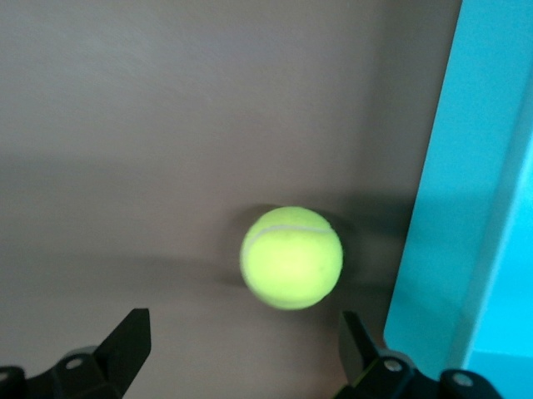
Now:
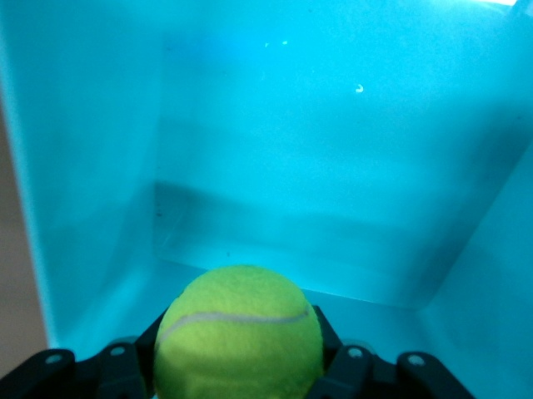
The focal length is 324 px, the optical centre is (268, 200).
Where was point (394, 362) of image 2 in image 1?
on the gripper
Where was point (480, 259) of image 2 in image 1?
out of view
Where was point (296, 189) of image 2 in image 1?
[512, 262]
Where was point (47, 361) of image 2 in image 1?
on the gripper
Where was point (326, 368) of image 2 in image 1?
on the gripper
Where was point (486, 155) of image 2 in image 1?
out of view
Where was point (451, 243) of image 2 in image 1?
out of view
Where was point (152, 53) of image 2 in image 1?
[428, 169]
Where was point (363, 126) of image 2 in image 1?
out of view
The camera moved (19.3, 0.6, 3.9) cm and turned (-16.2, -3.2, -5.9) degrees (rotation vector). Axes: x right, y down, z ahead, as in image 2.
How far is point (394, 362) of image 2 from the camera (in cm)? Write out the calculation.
Same point in image 1: it moves with the camera, so can't triangulate
Depth ≈ 10.3 cm
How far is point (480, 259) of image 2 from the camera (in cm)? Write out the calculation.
Same point in image 1: out of view, so can't triangulate
Depth ≈ 21.0 cm
